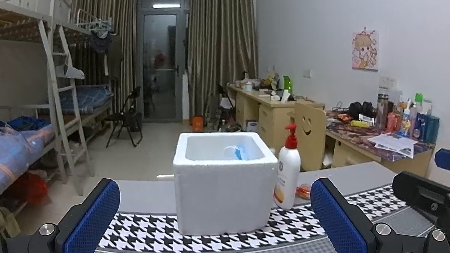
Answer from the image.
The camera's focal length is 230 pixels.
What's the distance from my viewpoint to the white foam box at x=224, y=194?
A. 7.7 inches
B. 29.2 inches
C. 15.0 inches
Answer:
C. 15.0 inches
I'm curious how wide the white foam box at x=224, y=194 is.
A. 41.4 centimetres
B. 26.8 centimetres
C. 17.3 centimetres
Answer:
C. 17.3 centimetres
